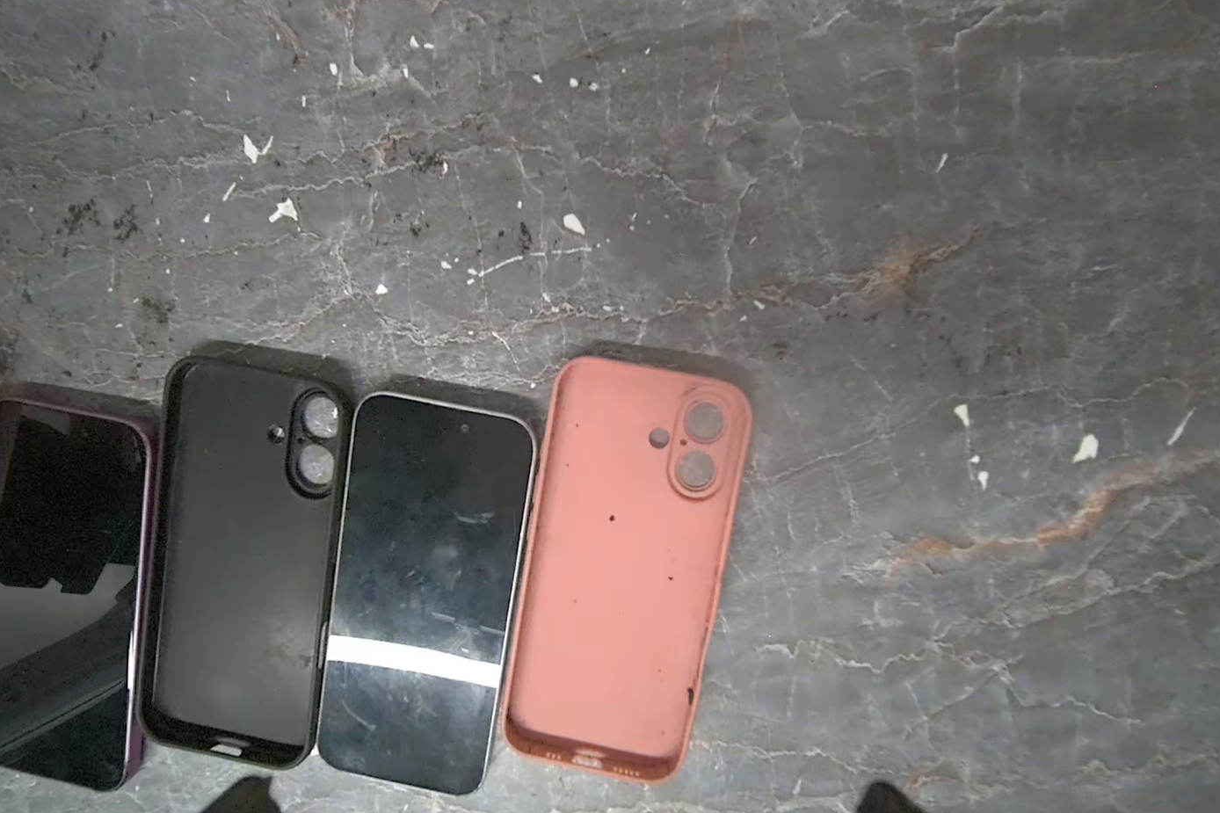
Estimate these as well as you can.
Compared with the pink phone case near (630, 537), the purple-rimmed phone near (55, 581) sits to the left in the photo.
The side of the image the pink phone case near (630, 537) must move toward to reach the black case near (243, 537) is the left.
